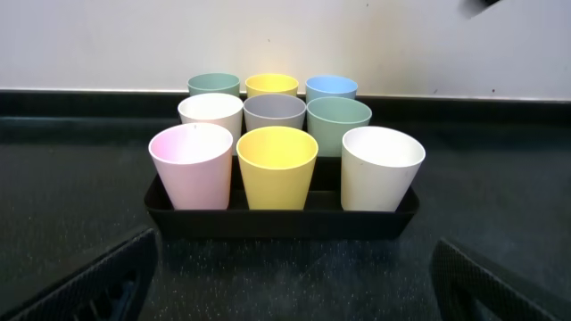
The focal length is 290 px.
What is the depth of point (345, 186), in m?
0.288
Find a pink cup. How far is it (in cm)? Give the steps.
Location: (189, 147)
Edge pixels: (190, 123), (190, 209)
Size in the image = 209 - 123 = 86 px
True size ≈ 8.3 cm
Depth = focal length · true size / size in the image = 290 · 8.3 / 86 = 28.0 cm
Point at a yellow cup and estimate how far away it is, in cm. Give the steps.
Location: (277, 147)
Edge pixels: (277, 127), (277, 209)
Size in the image = 209 - 127 = 82 px
True size ≈ 8.4 cm
Depth = focal length · true size / size in the image = 290 · 8.4 / 82 = 29.7 cm
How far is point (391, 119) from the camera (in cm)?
50.0
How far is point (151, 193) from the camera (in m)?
0.280
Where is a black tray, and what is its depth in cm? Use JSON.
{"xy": [322, 222], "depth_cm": 27.2}
